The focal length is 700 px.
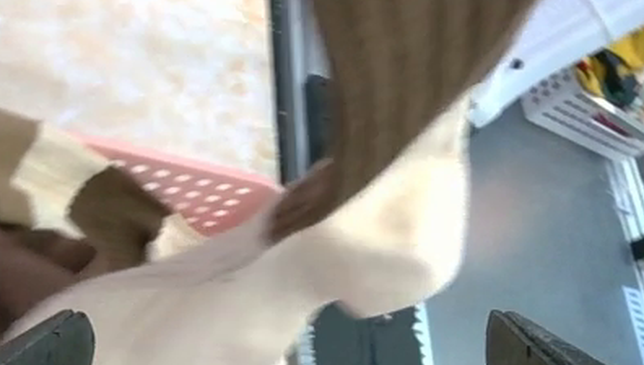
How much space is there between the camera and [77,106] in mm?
509

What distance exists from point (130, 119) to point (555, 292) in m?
0.487

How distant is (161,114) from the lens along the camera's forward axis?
1.817 feet

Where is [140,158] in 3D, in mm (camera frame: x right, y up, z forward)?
(-110, 14, 422)

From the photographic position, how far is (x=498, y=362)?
0.462ft

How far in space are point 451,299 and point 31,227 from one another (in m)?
0.408

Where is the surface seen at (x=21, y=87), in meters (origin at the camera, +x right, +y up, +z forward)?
(-0.211, 0.066, 0.489)

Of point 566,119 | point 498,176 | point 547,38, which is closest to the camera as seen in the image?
point 547,38

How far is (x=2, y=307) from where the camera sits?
304 mm

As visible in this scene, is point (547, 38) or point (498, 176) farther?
point (498, 176)

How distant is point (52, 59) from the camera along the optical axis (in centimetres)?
51.6

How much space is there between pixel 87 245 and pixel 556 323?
54.1 cm

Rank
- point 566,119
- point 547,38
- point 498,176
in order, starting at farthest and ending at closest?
point 566,119
point 498,176
point 547,38

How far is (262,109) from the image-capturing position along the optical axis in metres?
0.627

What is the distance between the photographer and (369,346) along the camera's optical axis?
1.857 feet

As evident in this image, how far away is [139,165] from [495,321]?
0.320m

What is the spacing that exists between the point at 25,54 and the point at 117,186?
149mm

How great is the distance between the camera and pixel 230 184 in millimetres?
461

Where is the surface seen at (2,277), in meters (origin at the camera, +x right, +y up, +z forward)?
(-0.143, -0.043, 0.305)

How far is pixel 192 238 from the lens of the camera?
475 millimetres

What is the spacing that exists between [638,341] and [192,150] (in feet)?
1.884
